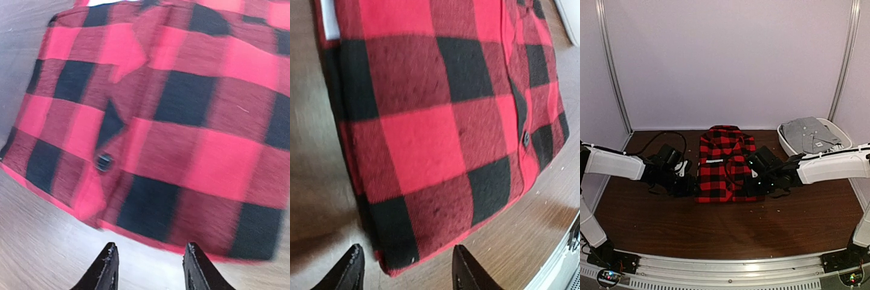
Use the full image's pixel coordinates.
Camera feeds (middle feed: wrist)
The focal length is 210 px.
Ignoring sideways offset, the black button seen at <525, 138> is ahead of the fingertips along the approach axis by 75mm.
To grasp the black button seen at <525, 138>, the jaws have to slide right.
